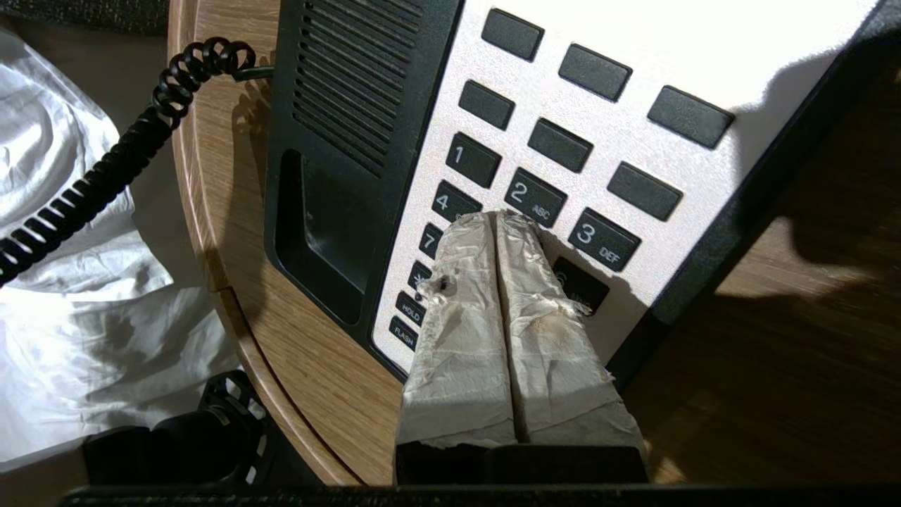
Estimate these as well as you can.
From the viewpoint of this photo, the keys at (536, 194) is 11.2 centimetres away.
